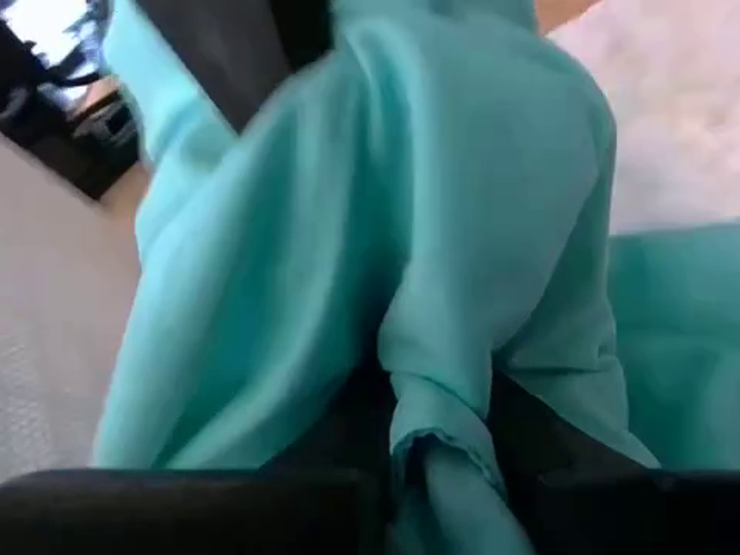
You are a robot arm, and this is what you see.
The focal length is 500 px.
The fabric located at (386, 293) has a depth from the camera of 87 mm.
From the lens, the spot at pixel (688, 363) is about 142 mm away.
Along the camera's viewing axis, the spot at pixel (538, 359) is 107 mm out.
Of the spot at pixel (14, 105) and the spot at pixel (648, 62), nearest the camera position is the spot at pixel (648, 62).
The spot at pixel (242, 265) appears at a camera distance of 81 mm.
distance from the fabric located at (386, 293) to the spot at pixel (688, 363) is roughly 107 mm
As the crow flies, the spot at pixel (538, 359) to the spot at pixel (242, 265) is 66 mm.
